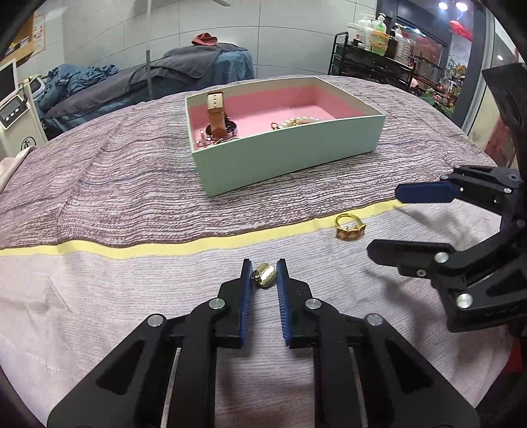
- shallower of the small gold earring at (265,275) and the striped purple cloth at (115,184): The small gold earring
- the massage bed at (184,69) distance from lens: 0.61 metres
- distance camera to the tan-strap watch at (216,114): 0.20 metres
